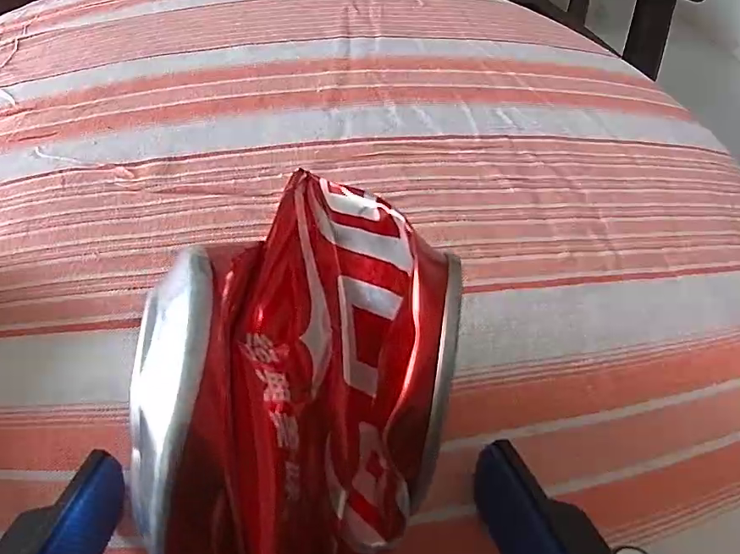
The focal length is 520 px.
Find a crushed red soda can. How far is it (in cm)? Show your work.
Location: (294, 369)
Opposite edges: (131, 398), (435, 454)
Span in the image = √((435 - 131)² + (454 - 398)²) = 309 px
Physical span ≈ 5.2 cm
Distance = focal length × physical span / span in the image = 520 × 5.2 / 309 = 8.8 cm
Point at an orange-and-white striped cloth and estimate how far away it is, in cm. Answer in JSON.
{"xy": [646, 335], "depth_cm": 13.9}
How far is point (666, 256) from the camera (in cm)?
15.9
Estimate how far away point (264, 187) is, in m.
0.183
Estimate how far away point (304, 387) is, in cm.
8.2
